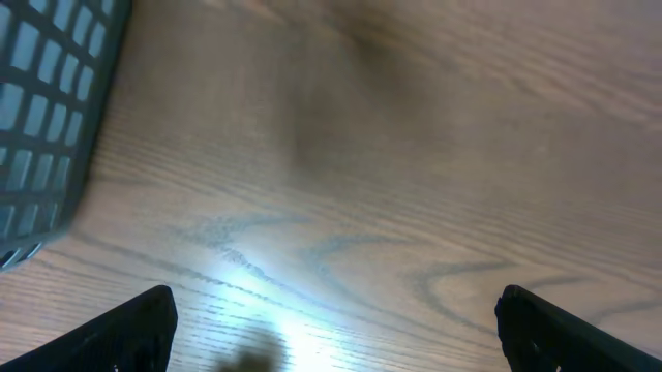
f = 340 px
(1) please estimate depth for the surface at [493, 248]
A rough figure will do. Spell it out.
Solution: Thirty-four centimetres.
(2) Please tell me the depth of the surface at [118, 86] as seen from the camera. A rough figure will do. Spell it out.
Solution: Thirty-one centimetres.
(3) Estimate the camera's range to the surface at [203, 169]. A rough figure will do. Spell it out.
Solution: Thirty-two centimetres.
